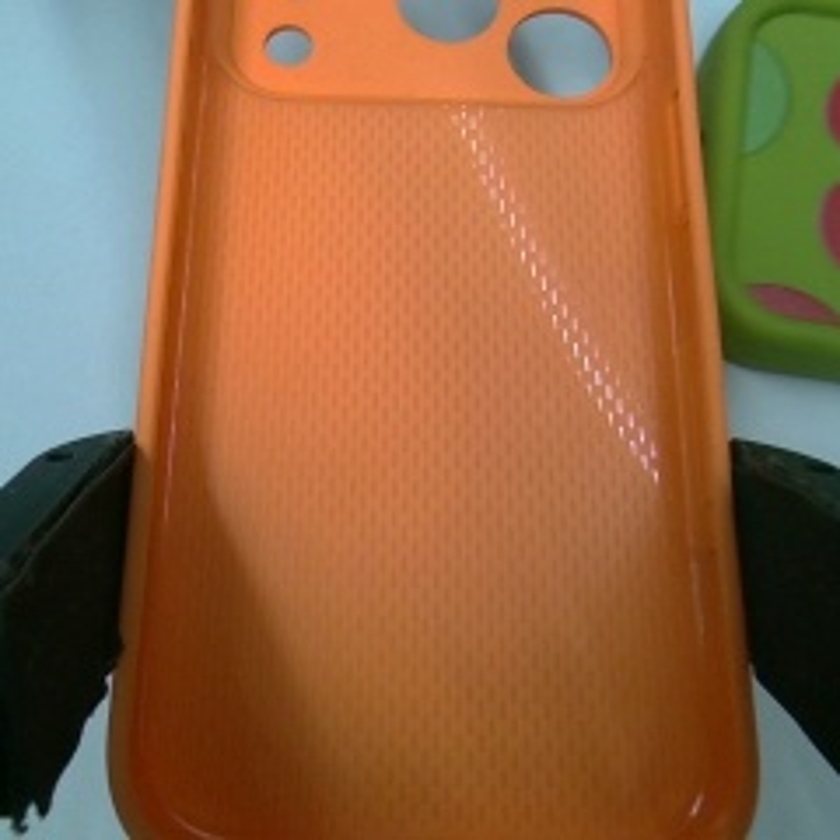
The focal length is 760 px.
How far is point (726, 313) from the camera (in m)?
0.128
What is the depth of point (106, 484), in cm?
7.7
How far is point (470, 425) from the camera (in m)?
0.092
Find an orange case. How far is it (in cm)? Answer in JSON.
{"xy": [435, 656], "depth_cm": 8.5}
